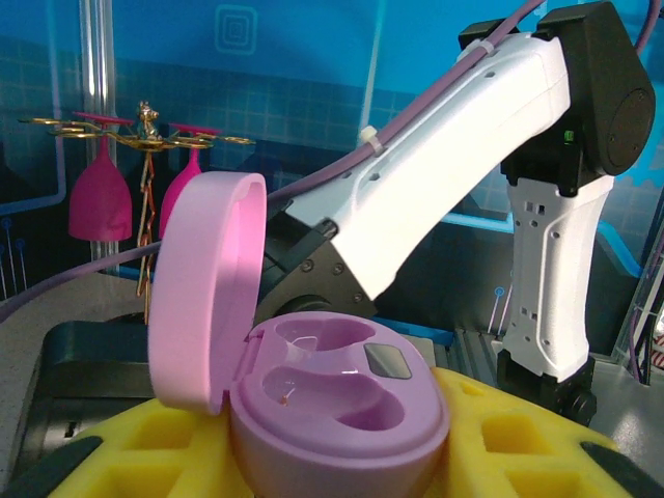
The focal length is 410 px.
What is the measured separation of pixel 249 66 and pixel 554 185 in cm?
58.5

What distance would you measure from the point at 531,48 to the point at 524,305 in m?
0.230

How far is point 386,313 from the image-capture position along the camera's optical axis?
78.2cm

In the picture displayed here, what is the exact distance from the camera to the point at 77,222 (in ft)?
1.814

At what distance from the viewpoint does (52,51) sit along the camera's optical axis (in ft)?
2.187

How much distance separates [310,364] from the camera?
0.076 m

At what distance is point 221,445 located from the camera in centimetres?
6.2

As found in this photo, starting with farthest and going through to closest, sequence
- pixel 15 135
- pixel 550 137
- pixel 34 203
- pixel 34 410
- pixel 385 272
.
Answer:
pixel 34 203 > pixel 15 135 > pixel 550 137 > pixel 385 272 > pixel 34 410

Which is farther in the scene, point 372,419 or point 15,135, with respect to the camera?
point 15,135

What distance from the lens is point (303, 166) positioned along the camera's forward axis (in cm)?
73.8

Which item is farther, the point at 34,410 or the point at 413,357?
the point at 34,410

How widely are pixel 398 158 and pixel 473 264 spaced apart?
568 mm

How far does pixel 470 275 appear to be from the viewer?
0.732 m

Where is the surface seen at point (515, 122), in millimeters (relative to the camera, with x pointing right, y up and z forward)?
(106, 72, 231)

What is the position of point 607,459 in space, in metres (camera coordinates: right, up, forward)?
(0.040, -0.030, 0.057)

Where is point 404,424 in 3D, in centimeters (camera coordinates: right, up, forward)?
(1.1, -2.7, 6.2)

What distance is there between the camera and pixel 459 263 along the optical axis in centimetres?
73.1

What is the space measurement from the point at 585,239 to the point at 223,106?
2.067 feet

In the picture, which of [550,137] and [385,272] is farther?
[550,137]

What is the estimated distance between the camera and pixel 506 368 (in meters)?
0.428

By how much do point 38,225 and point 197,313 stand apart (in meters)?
0.815

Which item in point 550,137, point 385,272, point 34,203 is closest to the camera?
point 385,272

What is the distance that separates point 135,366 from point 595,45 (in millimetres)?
287
